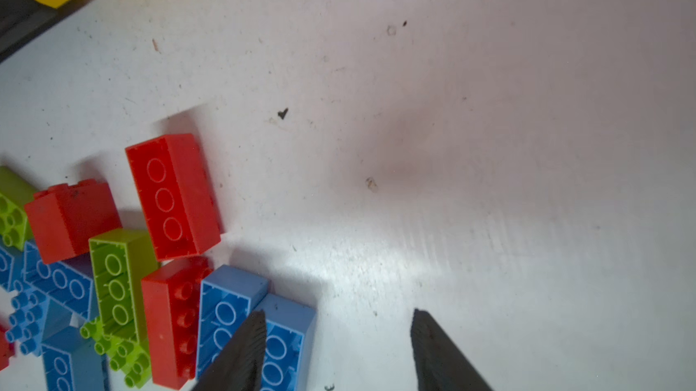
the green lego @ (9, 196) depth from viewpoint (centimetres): 20
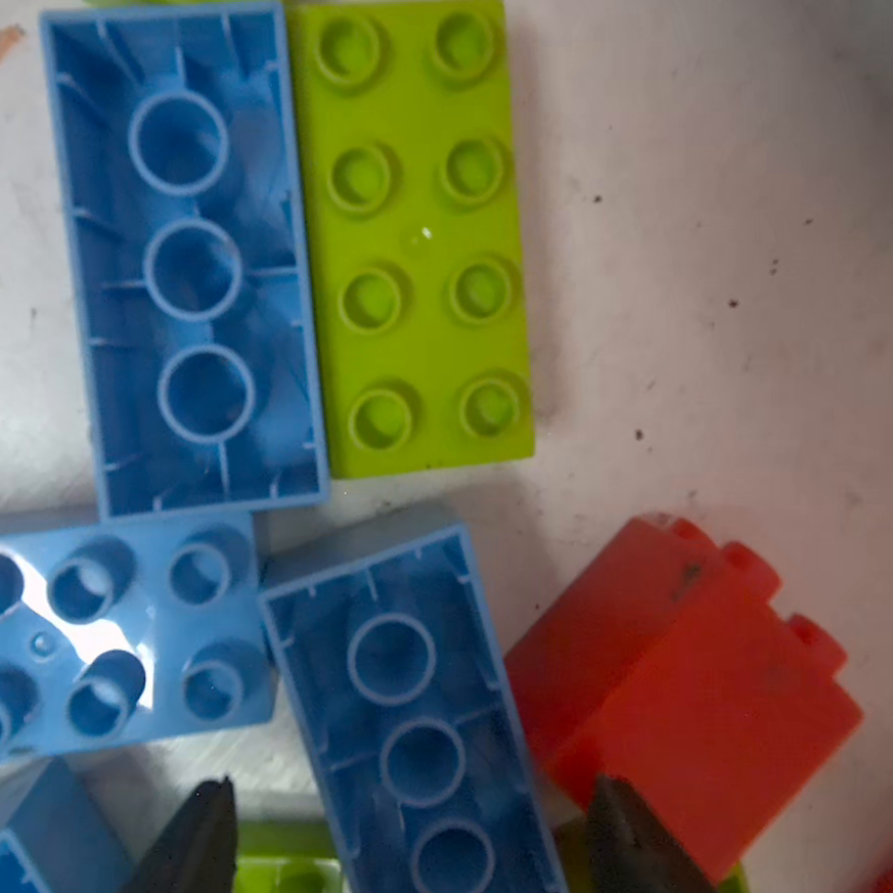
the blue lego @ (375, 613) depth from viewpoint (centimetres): 10
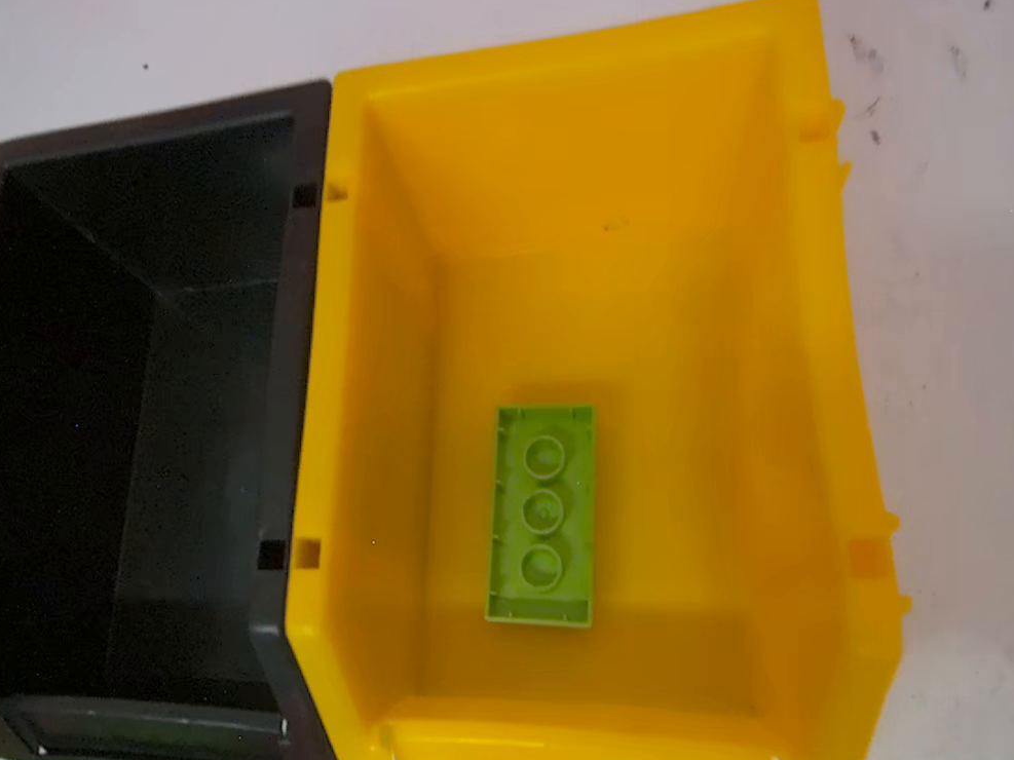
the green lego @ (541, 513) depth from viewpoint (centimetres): 21
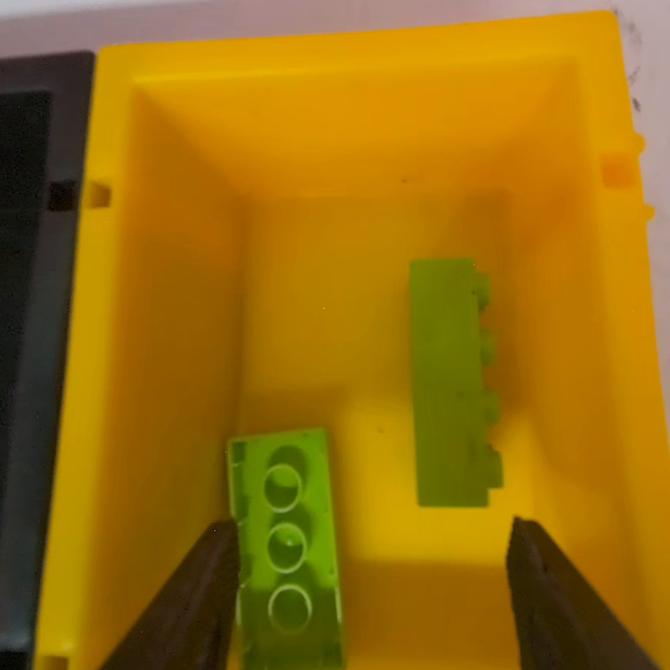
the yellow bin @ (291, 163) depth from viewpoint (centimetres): 16
